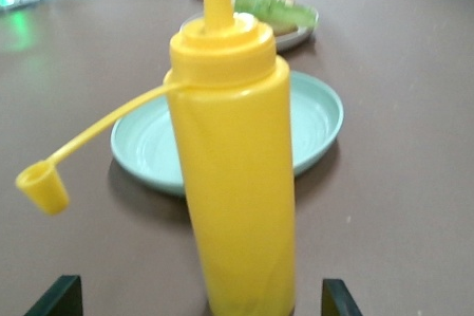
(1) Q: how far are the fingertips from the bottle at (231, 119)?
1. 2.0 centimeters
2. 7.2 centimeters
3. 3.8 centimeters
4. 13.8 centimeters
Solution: 2
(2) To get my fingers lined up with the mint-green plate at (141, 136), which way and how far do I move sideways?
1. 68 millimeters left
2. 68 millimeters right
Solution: 1
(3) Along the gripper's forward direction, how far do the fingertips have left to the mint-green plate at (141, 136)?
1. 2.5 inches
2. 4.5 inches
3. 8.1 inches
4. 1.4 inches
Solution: 3
